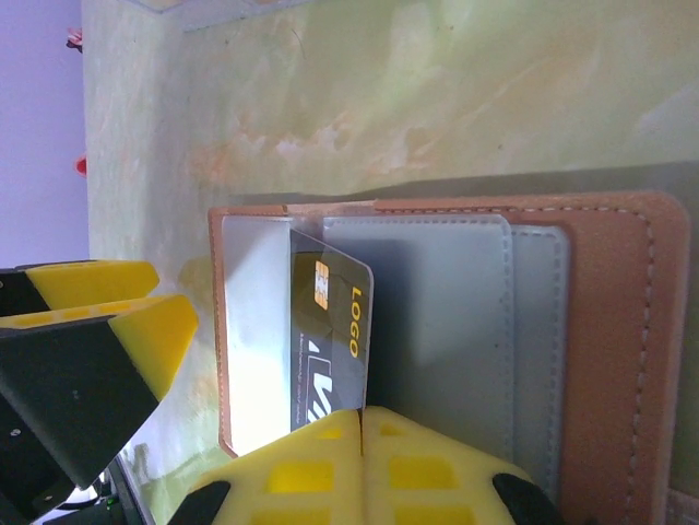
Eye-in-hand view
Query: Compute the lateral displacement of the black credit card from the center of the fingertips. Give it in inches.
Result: Left by 0.3 inches
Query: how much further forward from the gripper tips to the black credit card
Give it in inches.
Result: Roughly 1.1 inches
